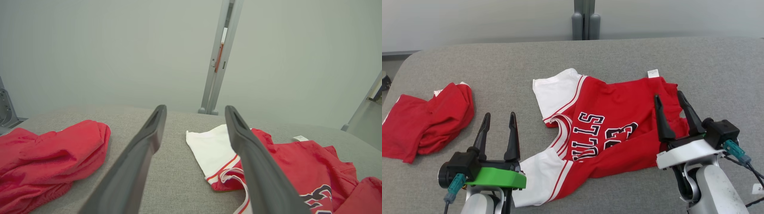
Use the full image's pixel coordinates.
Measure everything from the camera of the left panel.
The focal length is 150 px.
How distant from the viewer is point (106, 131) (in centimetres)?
27.5

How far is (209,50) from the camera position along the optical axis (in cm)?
67.2

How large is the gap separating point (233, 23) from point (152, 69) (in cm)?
41.2

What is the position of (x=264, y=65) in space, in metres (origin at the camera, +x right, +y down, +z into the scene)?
(0.364, -0.179, 0.707)

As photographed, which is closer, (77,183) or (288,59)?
(77,183)

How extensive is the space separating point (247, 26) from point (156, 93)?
0.52m

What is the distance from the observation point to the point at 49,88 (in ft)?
2.24

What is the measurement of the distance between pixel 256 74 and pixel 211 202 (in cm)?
65.6

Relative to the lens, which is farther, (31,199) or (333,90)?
(333,90)

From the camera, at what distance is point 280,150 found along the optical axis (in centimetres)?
32.9

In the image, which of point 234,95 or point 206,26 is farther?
point 234,95

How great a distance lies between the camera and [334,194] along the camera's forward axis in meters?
0.24

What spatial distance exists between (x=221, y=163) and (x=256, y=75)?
0.58 meters

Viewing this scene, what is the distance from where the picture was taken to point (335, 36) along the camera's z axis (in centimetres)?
66.4

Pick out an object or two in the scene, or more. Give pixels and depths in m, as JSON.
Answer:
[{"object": "red garment", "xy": [50, 151], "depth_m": 0.169}, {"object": "jersey", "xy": [297, 160], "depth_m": 0.316}]

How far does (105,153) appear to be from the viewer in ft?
0.79

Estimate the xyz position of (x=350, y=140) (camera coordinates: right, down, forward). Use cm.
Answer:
(55.7, 13.3, 48.1)

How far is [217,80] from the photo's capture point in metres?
0.73
